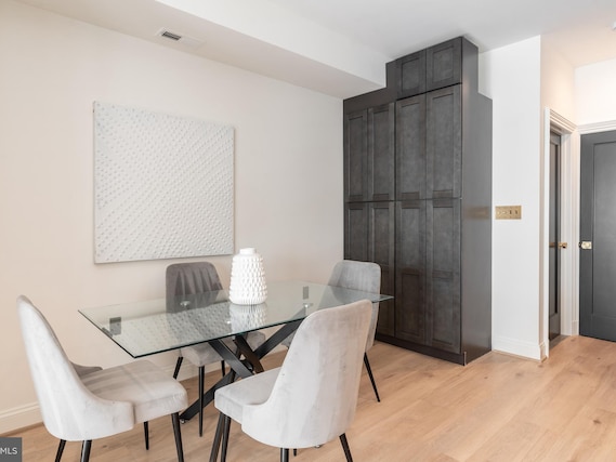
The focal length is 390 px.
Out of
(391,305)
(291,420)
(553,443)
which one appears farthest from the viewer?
(391,305)

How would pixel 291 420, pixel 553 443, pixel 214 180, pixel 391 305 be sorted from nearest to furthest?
pixel 291 420, pixel 553 443, pixel 214 180, pixel 391 305

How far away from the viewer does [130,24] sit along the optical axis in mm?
2456

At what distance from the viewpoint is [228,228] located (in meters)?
3.16

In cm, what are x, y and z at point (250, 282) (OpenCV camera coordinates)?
(-32, 29, 215)

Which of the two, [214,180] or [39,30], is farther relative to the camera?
[214,180]

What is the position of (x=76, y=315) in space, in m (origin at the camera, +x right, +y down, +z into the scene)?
(-1.47, 0.53, 2.43)

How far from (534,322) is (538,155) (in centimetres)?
140

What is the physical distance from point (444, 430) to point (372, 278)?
99 cm

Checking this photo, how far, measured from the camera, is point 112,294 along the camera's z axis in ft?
8.44

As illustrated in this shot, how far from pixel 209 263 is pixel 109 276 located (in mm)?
662

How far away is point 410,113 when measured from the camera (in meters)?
3.57

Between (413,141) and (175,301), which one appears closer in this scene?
(175,301)

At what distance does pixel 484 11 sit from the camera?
114 inches

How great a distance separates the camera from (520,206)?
344 cm

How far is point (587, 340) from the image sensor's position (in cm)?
393

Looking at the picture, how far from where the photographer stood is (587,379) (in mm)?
2988

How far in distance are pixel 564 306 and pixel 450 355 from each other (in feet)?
5.26

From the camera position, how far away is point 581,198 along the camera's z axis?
4.01 metres

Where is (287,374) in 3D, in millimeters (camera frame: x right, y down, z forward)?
(-73, 500, 1360)

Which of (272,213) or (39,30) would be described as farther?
(272,213)

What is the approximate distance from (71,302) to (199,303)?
0.89 m

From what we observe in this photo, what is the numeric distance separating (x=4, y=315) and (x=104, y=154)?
1.12 m
